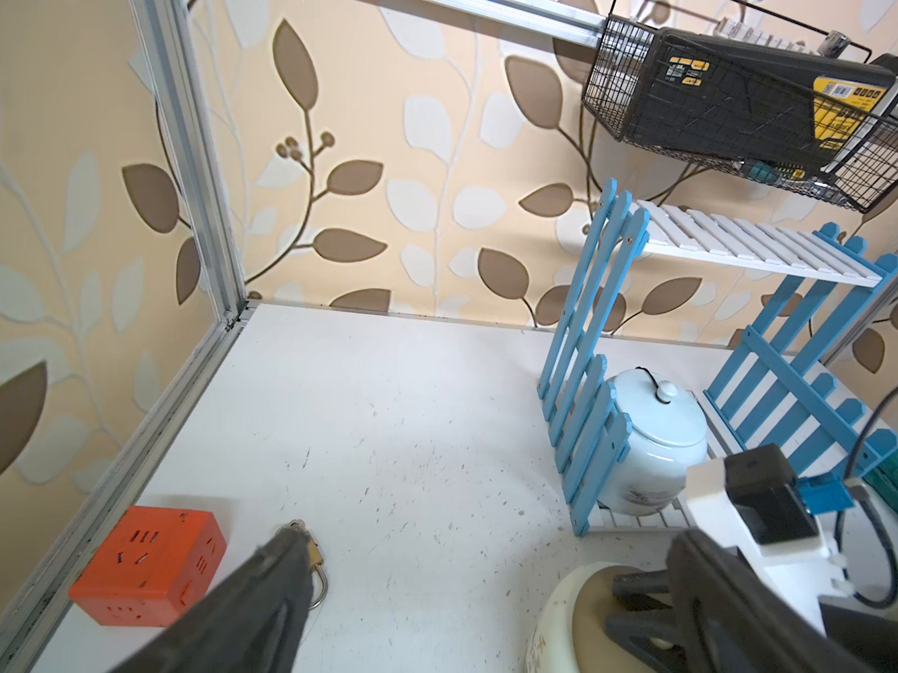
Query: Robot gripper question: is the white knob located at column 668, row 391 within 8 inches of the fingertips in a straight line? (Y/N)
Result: N
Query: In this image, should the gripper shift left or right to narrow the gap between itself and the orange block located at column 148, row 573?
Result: left
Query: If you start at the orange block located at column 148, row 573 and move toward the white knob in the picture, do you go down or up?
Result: up
